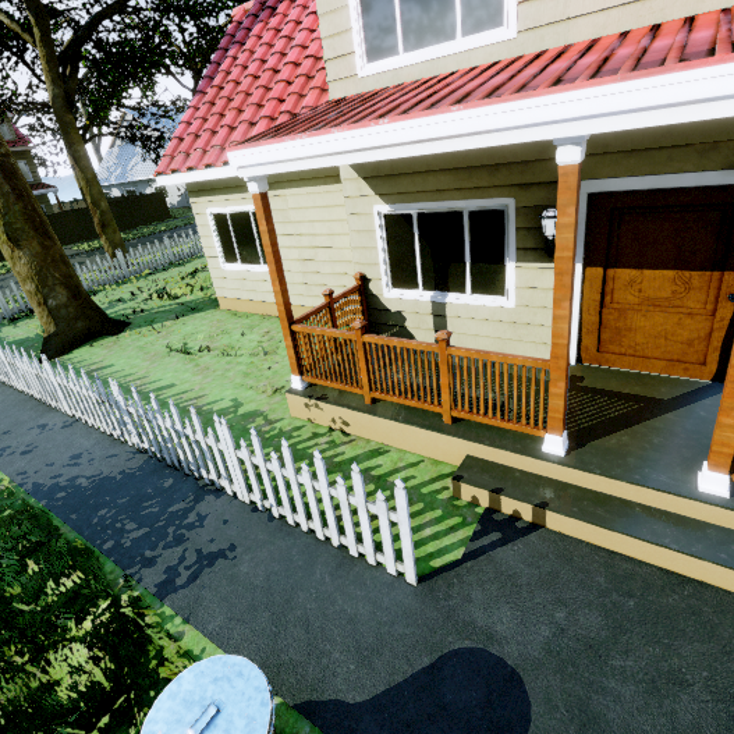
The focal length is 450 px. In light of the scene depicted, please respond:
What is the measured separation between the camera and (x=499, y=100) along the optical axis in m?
3.09

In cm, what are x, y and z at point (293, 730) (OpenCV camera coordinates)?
(-50, 240, 308)

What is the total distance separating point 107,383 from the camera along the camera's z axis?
26.7ft

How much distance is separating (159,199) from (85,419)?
1237 inches

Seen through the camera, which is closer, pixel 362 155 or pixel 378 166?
pixel 362 155

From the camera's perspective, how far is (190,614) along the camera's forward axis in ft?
12.7

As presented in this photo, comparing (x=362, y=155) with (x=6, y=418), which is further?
(x=6, y=418)

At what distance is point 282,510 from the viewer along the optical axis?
4.65m

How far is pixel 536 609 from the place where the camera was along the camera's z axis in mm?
3590

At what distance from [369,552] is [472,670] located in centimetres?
116

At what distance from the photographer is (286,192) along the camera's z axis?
8.17m

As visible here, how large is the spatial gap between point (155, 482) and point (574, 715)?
4.72 m

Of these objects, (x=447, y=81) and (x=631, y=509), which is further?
(x=447, y=81)

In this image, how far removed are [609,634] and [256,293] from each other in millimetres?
8611

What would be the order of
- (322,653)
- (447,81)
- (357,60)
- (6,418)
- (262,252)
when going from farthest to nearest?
(262,252), (6,418), (357,60), (447,81), (322,653)

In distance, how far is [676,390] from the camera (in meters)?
5.05

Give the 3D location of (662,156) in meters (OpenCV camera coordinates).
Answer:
(2.87, -2.07, 4.36)

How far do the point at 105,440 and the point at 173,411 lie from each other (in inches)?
90.2

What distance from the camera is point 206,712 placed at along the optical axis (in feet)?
7.57

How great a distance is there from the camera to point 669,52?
294 cm

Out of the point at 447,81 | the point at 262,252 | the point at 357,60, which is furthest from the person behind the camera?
the point at 262,252

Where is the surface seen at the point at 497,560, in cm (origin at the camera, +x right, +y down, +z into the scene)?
(111, 165, 398)

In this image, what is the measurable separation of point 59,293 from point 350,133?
355 inches
